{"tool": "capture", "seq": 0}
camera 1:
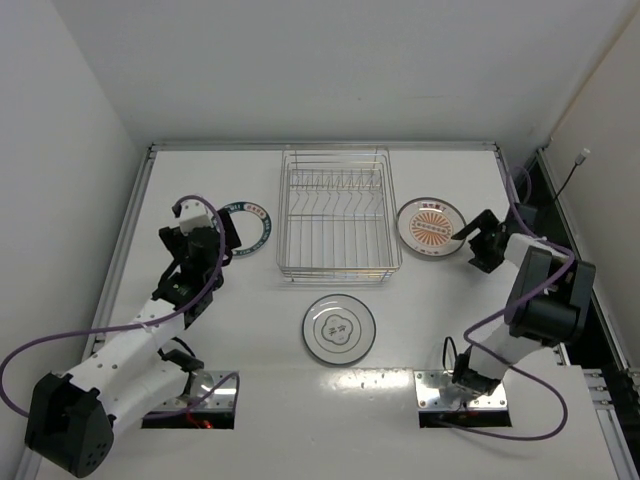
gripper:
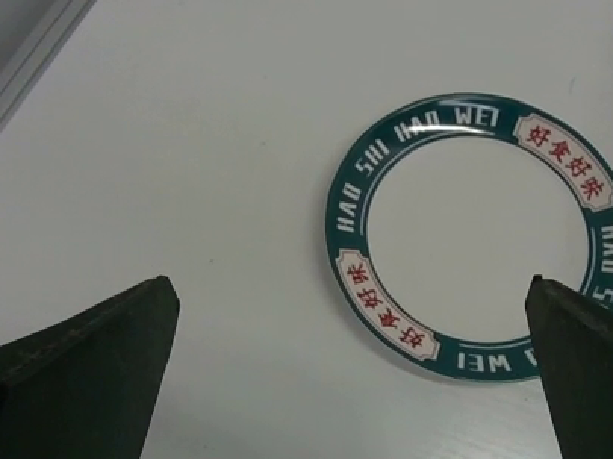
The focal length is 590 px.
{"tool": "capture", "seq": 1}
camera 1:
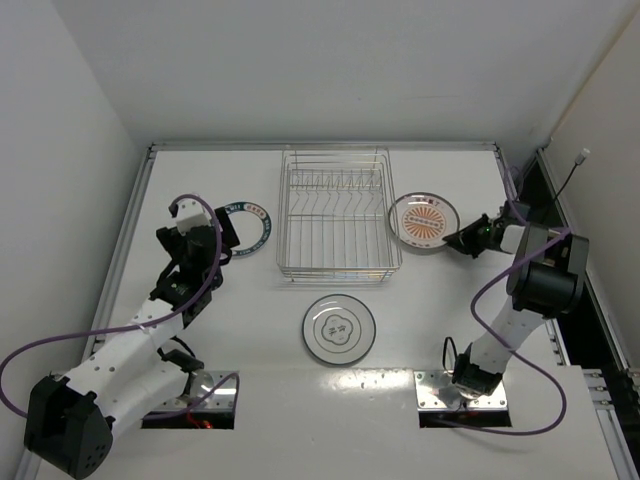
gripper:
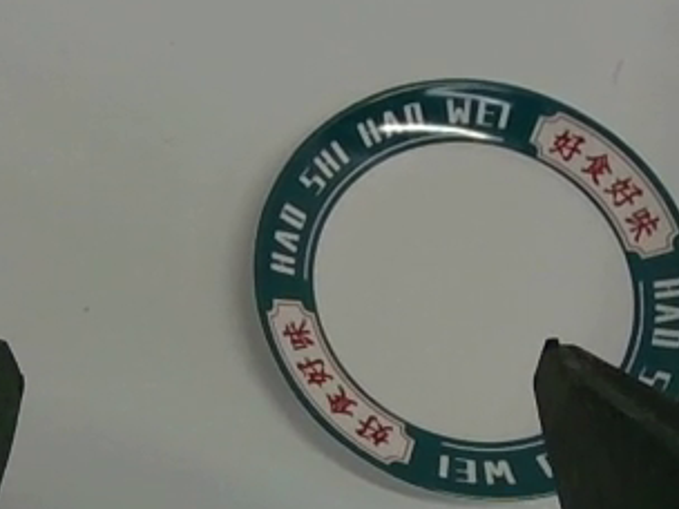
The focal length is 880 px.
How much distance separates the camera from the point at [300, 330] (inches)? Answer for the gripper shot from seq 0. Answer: 13.1
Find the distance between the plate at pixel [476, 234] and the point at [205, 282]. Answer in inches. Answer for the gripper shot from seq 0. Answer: 6.4
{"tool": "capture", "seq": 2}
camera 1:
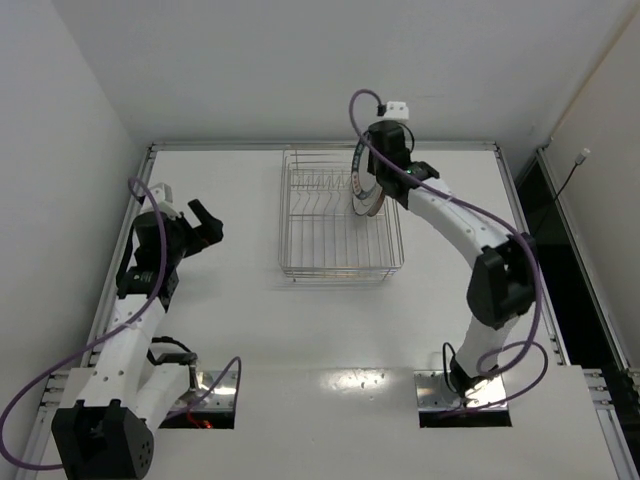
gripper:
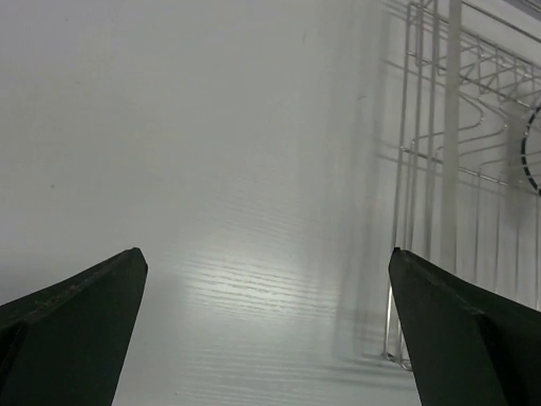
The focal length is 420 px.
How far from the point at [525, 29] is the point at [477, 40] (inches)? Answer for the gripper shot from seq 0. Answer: 1.5
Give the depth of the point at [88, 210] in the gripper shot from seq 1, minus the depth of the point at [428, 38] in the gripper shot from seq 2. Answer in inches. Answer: -4.1
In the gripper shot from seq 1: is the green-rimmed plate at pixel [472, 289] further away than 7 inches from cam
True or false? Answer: True
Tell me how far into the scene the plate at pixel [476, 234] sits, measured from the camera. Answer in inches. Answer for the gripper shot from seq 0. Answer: 13.7
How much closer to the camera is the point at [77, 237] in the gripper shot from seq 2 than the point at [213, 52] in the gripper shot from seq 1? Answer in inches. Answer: 4.2
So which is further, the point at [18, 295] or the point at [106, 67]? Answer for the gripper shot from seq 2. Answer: point at [106, 67]
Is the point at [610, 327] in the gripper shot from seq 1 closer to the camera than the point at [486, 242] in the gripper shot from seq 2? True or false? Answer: True
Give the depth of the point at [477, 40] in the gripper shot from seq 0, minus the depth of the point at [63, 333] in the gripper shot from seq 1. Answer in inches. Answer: 2.6
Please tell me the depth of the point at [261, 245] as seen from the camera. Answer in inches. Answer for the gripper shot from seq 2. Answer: 13.7
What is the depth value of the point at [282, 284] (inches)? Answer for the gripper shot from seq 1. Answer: 13.8
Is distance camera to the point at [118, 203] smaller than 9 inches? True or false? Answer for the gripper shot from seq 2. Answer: False
